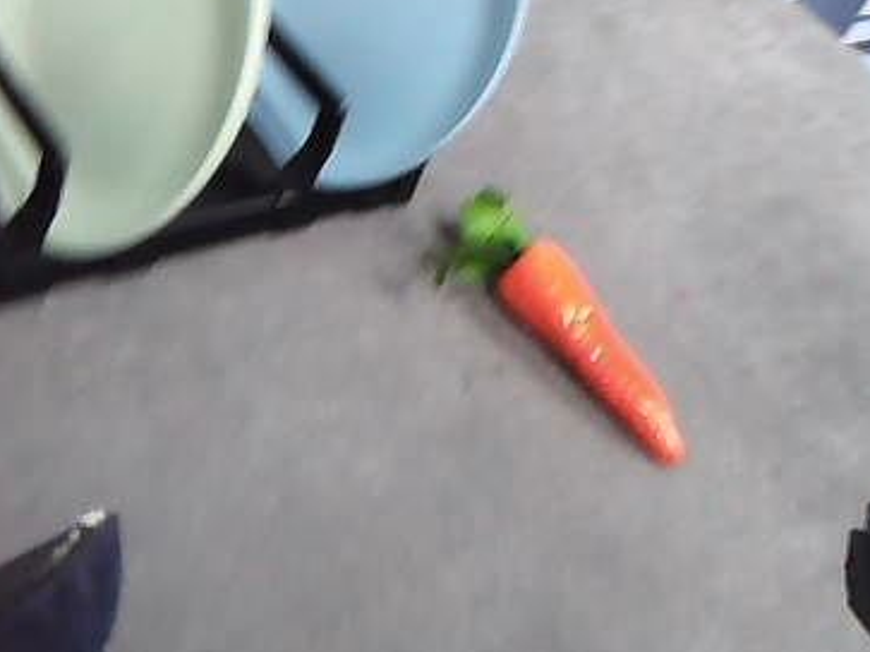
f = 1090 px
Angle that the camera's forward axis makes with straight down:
46°
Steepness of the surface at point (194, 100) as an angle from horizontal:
63°
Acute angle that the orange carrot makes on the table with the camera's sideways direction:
41°
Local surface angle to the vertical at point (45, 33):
29°
